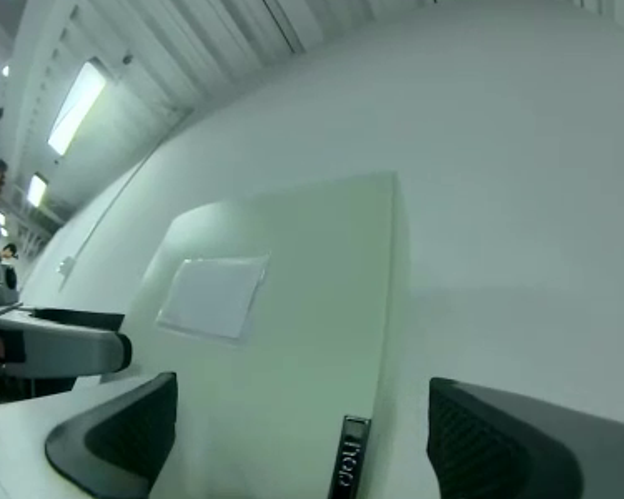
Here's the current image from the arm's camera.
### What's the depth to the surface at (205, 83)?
about 139.6 cm

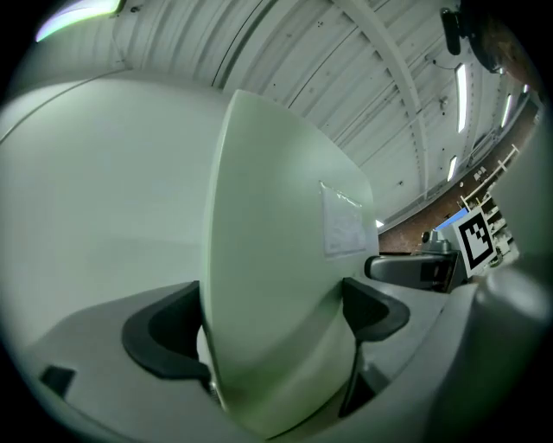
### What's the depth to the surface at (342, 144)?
about 160.0 cm

